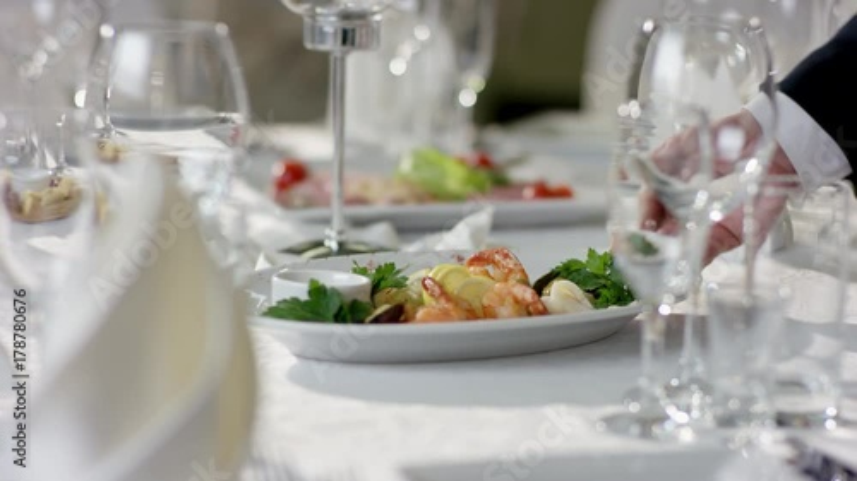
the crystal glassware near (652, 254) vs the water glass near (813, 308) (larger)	The crystal glassware.
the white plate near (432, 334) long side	0.24 m.
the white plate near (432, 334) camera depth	1.47 m.
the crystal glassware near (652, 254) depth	1.34 m.
